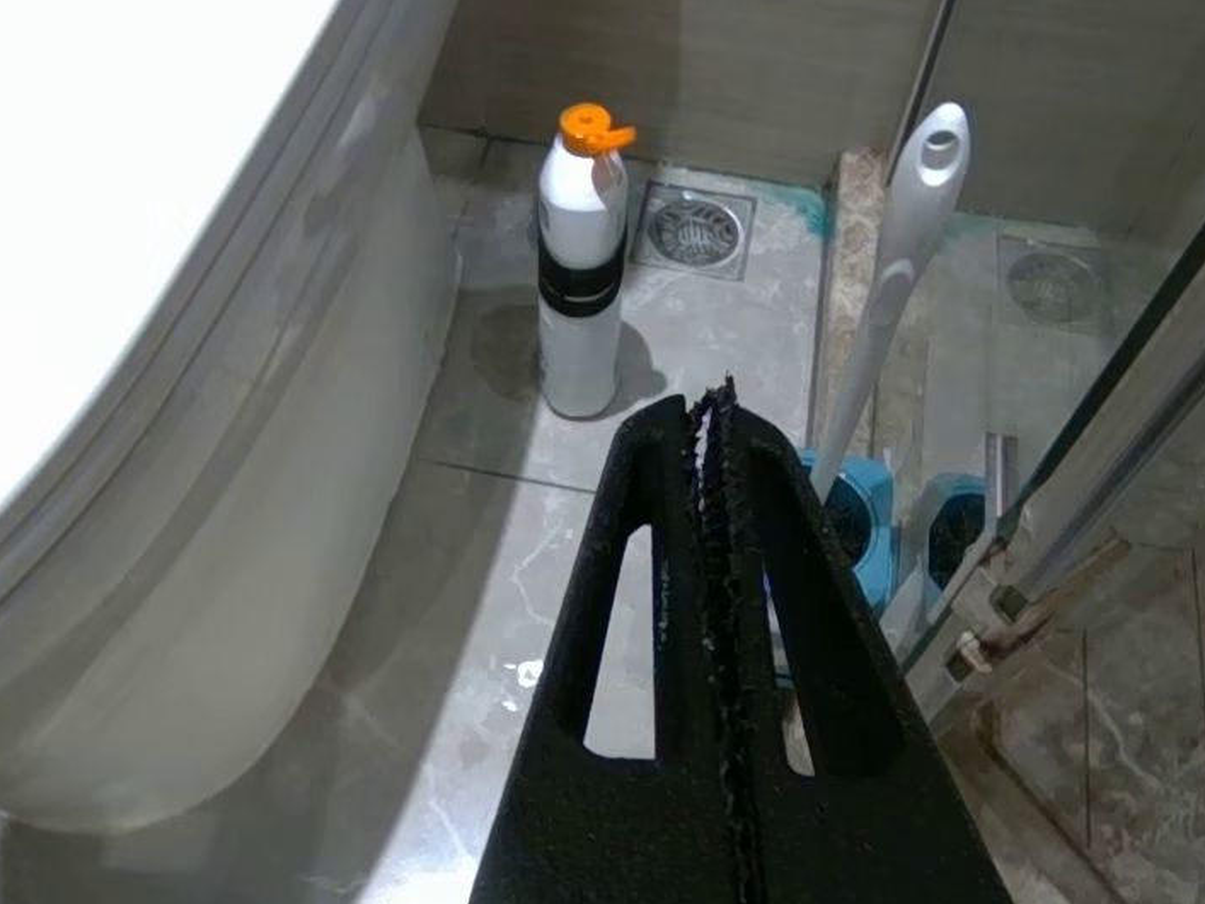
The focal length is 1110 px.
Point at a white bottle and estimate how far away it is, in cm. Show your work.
Pixel: (587, 174)
Endpoints: (539, 257), (623, 263)
Apparent size = sqrt((623 - 539)^2 + (263 - 257)^2) = 84 px
Real size ≈ 5.8 cm
Depth = focal length * real size / apparent size = 1110 * 5.8 / 84 = 76.6 cm
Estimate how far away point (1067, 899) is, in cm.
65.2
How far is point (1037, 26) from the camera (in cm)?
74.4
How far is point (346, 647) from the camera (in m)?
0.804
